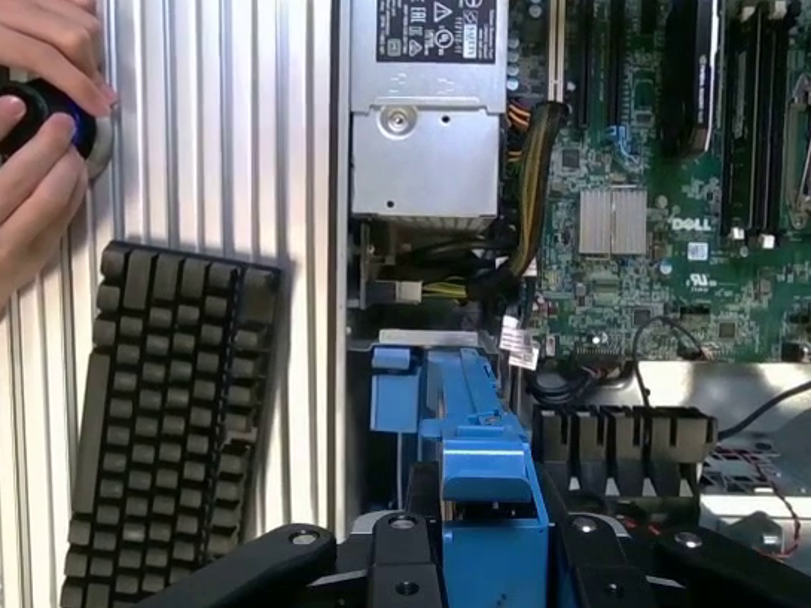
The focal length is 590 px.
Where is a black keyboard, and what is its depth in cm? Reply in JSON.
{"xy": [179, 361], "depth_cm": 39.8}
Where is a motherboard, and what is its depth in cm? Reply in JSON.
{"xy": [728, 183], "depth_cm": 38.7}
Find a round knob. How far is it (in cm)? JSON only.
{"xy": [43, 100], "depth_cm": 37.5}
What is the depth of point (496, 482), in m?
0.118
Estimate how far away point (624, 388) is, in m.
0.416
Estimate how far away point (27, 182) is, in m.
0.355
